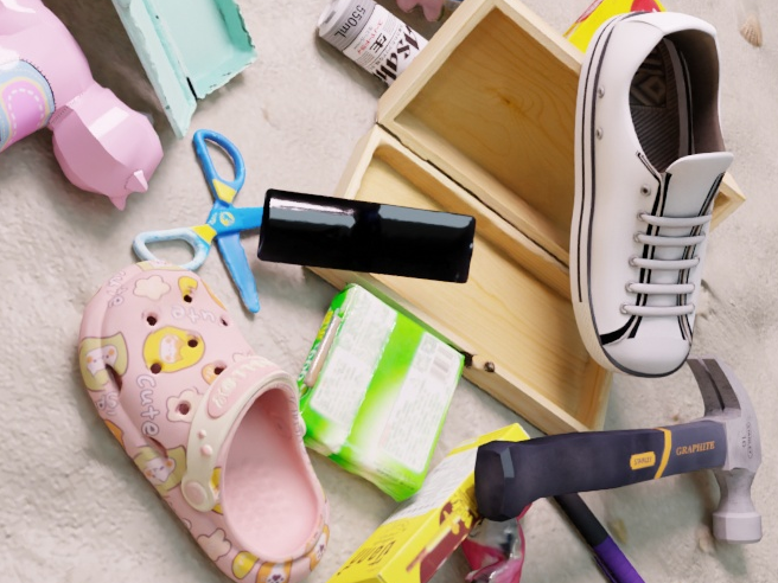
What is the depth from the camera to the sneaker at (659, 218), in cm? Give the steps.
Edges: (657, 12), (643, 377)
Physical size across the view ~ 23.7 cm
Size in pixels = sqrt((657 - 643)**2 + (377 - 12)**2) = 365 px
Focal length ~ 1090 px
Depth = focal length * physical size / size in pixels = 1090 * 23.7 / 365 = 70.8 cm
